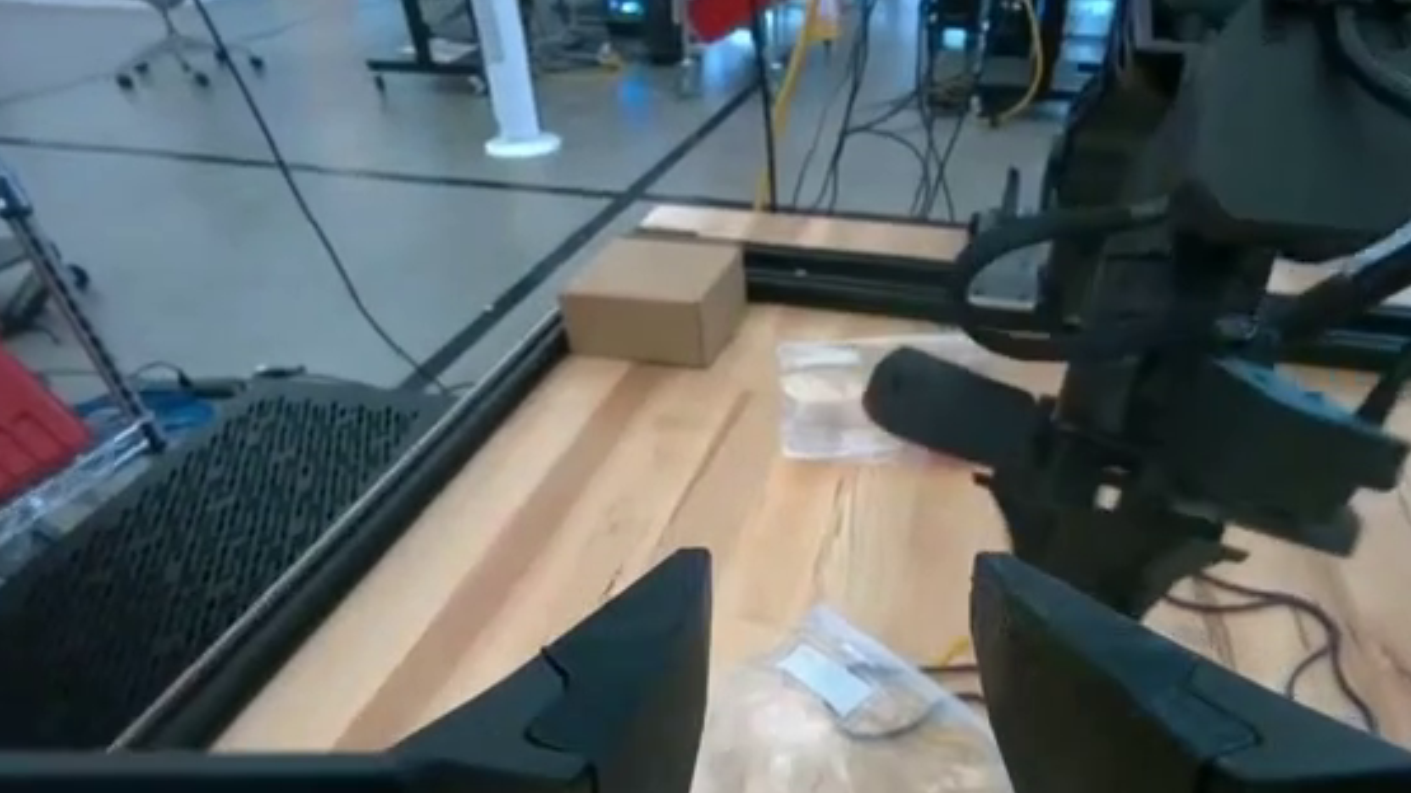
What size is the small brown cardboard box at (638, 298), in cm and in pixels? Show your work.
Actual span ≈ 13.3 cm
Edge pixels: (563, 293), (743, 307)
Apparent span = √((743 − 563)² + (307 − 293)²) = 181 px
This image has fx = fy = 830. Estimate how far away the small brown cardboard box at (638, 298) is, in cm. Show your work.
Depth = focal length × actual span ÷ apparent span = 830 × 13.3 ÷ 181 = 61.0 cm
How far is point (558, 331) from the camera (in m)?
0.605
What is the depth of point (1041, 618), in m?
0.084
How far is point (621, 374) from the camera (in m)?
0.589
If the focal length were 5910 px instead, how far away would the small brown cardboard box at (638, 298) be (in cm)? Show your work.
Depth = focal length × actual span ÷ apparent span = 5910 × 13.3 ÷ 181 = 434.3 cm
